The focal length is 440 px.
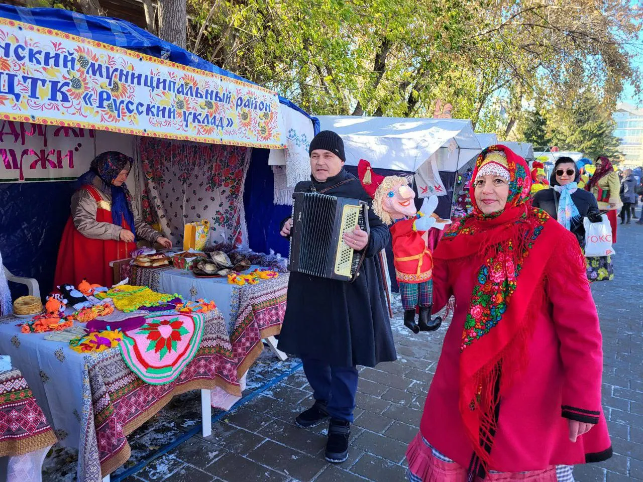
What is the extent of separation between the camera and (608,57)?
1181cm

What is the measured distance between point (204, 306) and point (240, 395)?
2.33ft

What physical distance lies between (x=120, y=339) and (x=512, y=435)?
2.07m

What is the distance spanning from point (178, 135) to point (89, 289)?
1.29 metres

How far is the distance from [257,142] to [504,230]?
2.71m

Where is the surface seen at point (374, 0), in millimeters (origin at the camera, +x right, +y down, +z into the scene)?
(975, -4420, 8172)

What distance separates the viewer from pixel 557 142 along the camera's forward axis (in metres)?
33.4

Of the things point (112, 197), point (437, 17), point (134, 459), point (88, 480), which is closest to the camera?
point (88, 480)

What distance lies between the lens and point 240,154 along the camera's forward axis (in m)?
5.12

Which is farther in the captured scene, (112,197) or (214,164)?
(214,164)

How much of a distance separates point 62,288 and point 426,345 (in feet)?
11.7

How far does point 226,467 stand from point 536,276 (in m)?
2.19

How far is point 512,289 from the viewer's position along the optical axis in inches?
68.1

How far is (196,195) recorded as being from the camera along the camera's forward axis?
17.4 feet

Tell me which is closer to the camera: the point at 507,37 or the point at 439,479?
the point at 439,479

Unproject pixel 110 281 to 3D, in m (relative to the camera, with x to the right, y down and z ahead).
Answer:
(-1.99, 0.39, 4.19)

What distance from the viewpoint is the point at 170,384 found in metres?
2.85

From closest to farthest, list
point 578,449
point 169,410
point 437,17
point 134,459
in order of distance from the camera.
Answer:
point 578,449
point 134,459
point 169,410
point 437,17

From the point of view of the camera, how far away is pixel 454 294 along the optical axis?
2.00m

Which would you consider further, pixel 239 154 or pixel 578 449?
pixel 239 154

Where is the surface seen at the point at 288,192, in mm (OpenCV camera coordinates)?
(-353, -526, 4770)

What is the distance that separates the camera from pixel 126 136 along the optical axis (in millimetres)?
5121

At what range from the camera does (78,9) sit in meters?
6.34
